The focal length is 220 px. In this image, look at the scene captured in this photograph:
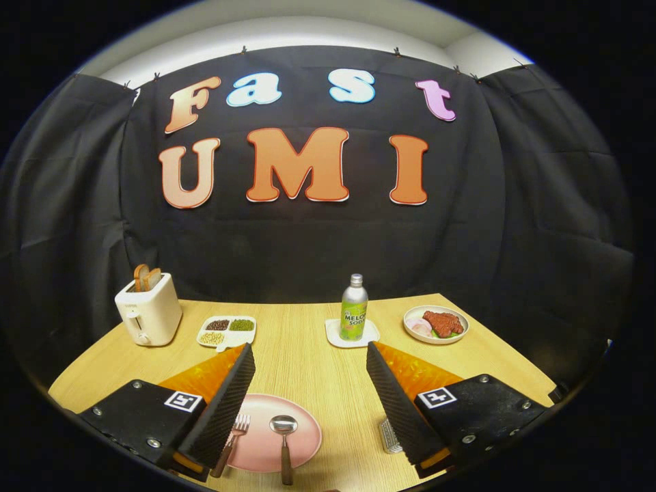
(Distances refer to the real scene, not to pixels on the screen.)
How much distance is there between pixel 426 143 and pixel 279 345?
0.908m

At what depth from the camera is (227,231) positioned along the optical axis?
0.752 meters

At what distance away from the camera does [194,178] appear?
2.247ft

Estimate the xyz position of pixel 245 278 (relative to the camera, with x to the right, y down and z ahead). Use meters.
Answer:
(-0.312, 0.140, 0.801)

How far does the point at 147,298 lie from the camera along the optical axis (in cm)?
38.2

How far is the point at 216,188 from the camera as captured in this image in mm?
704

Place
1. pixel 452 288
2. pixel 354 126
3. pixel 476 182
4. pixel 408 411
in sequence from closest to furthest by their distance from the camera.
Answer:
1. pixel 408 411
2. pixel 354 126
3. pixel 476 182
4. pixel 452 288

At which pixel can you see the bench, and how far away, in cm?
(304, 342), 51.2 cm

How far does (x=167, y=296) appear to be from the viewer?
18.87 inches

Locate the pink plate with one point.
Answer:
[304,437]

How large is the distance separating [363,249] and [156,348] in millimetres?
758

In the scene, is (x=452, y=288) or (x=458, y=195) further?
(x=452, y=288)

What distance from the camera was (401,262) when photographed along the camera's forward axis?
82.7cm

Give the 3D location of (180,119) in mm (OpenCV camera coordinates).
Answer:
(-565, -591, 602)

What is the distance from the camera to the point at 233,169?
2.256 ft

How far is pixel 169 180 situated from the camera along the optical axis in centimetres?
67.8

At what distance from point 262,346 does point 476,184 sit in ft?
3.352

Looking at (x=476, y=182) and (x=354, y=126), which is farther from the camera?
(x=476, y=182)

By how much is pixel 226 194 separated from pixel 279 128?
1.061ft
